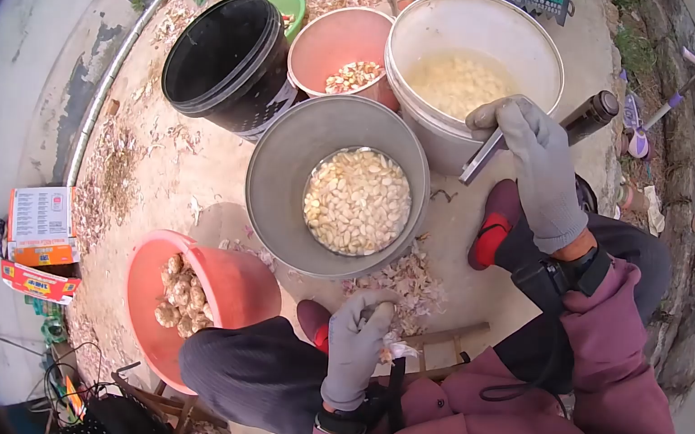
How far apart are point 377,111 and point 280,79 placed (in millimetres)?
270

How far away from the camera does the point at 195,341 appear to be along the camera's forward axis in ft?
0.921

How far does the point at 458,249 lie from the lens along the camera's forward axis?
2.205 feet

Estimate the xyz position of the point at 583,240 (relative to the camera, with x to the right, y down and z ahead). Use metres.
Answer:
(0.198, 0.022, 0.173)

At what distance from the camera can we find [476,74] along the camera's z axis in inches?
21.86

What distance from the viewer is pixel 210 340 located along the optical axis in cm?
28.3

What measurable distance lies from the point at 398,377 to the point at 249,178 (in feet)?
1.382

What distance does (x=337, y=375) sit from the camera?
10.99 inches

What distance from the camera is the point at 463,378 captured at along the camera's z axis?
34.1 centimetres

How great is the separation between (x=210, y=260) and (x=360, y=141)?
40.9 centimetres

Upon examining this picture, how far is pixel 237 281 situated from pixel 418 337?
46.5 cm

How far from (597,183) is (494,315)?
525mm

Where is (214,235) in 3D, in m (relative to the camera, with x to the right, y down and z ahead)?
(-0.434, 0.063, 0.831)

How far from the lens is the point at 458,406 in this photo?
0.935ft

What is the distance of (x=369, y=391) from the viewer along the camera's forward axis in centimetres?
31.4

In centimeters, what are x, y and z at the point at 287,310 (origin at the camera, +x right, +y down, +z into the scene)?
(-17.3, 26.6, 75.7)

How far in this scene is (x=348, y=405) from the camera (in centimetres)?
27.0
